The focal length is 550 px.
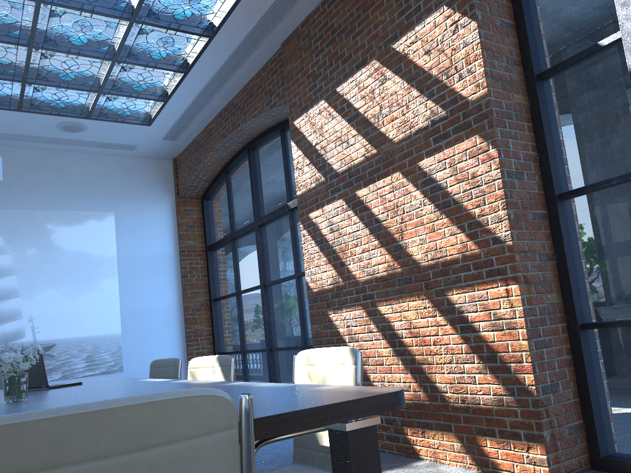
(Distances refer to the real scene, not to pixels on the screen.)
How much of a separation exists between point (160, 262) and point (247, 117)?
3.02m

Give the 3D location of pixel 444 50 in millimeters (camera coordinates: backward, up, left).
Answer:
(-3732, 1423, -882)

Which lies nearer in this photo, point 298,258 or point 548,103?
point 548,103

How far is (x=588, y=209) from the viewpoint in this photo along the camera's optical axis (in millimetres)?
3384

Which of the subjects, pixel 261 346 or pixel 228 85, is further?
pixel 261 346

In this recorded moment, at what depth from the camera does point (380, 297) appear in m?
4.36

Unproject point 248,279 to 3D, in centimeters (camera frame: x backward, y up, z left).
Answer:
(-757, -30, 94)

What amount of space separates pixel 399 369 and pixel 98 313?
5176 mm

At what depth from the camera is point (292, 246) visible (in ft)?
21.1

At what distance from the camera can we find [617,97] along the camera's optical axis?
3220 mm

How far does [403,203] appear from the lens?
162 inches

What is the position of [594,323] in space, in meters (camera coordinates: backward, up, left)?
(-3.32, -0.40, -1.70)

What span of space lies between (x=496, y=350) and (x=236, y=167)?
5.32 metres

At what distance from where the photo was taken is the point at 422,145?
393cm

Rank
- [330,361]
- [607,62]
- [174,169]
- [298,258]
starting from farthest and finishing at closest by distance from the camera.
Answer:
[174,169]
[298,258]
[607,62]
[330,361]

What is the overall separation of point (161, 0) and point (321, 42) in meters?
1.45

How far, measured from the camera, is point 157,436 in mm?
839

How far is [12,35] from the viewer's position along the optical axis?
505 centimetres

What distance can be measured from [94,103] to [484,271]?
522 centimetres

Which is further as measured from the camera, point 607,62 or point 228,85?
point 228,85

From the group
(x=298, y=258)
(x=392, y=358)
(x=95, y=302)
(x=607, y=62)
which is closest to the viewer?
(x=607, y=62)

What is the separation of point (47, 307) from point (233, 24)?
4.64 metres

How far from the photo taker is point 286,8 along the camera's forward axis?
5067mm
